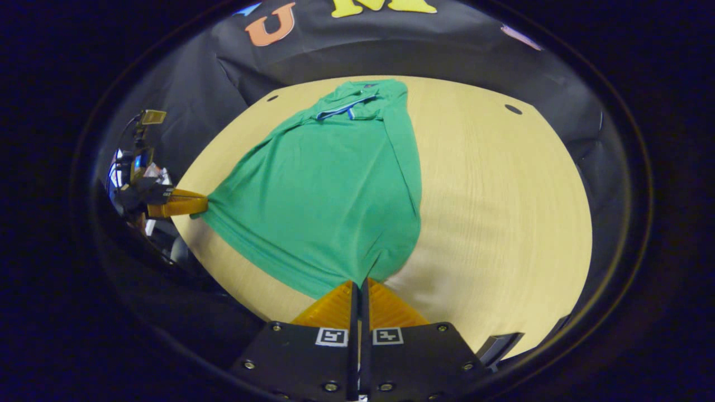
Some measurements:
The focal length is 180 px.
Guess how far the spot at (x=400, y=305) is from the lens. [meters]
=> 0.098 meters
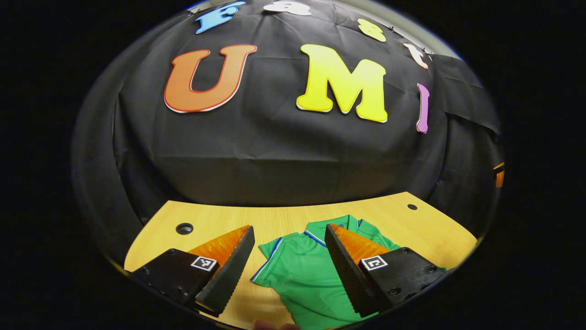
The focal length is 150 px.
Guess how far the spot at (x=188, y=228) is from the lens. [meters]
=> 0.291 meters
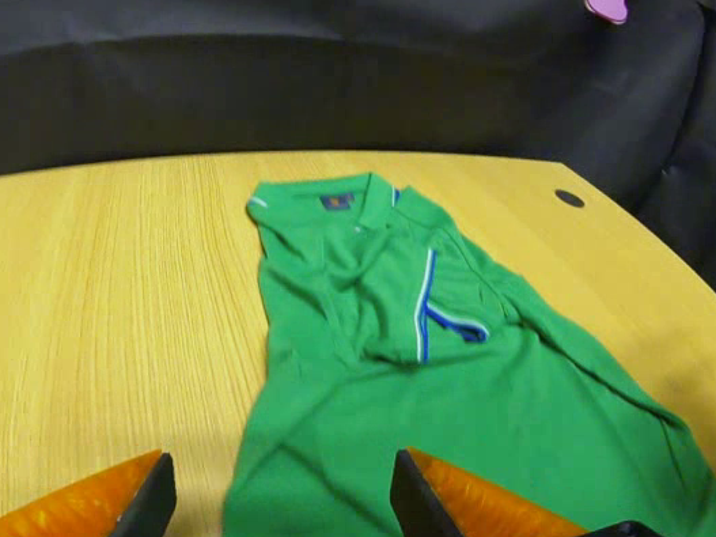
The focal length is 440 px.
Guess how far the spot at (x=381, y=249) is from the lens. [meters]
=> 0.345 meters
